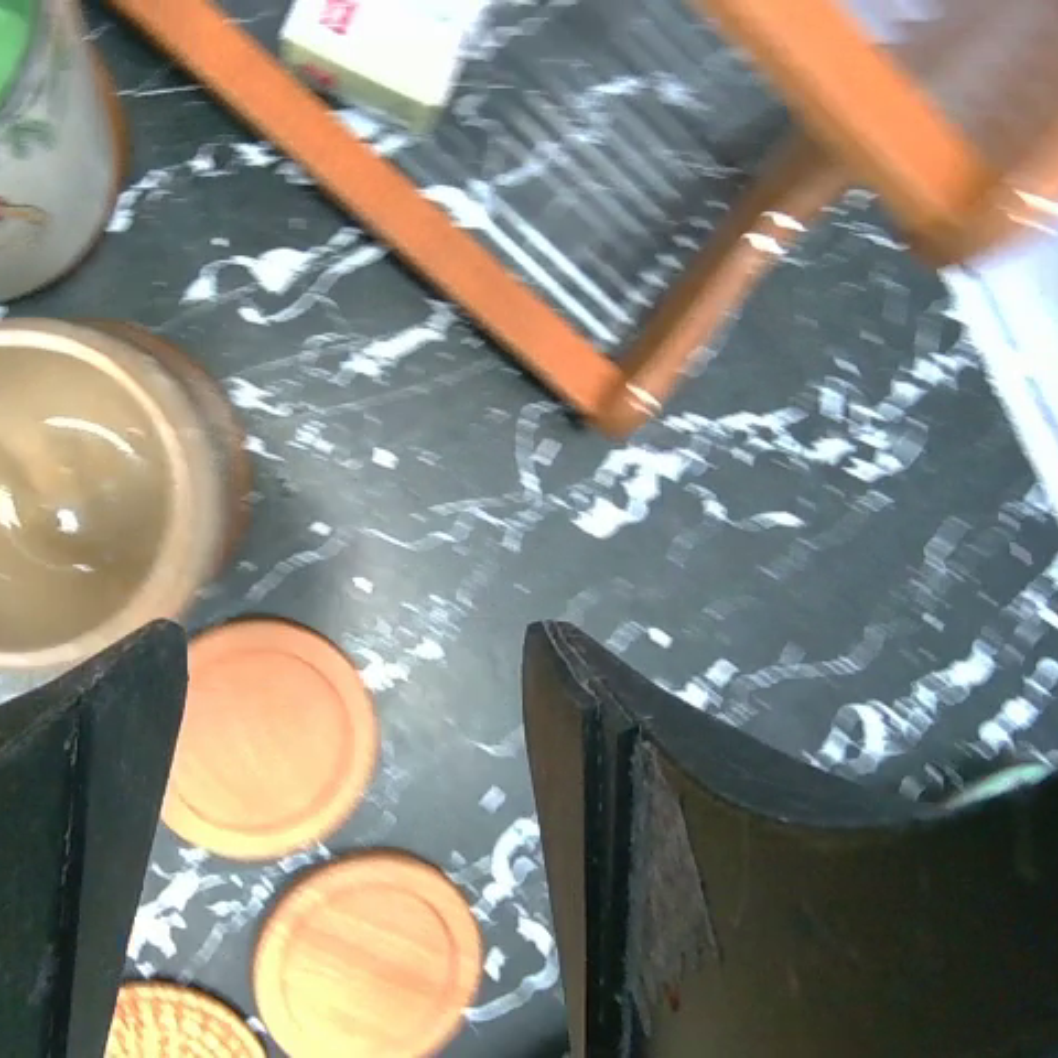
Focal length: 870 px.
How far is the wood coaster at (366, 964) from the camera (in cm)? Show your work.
True size ≈ 9.0 cm
Edge pixels: (254, 955), (481, 955)
Size in the image = 481 − 254 = 227 px
Distance from the camera = focal length × true size / size in the image = 870 × 9.0 / 227 = 34.5 cm
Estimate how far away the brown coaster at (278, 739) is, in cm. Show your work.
True size ≈ 8.8 cm
Edge pixels: (257, 857), (296, 627)
Size in the image = √((296 − 257)² + (857 − 627)²) = 233 px
Distance from the camera = focal length × true size / size in the image = 870 × 8.8 / 233 = 32.9 cm
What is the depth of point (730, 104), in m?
0.35
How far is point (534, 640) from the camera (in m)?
0.14
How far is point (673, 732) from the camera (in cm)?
9.2
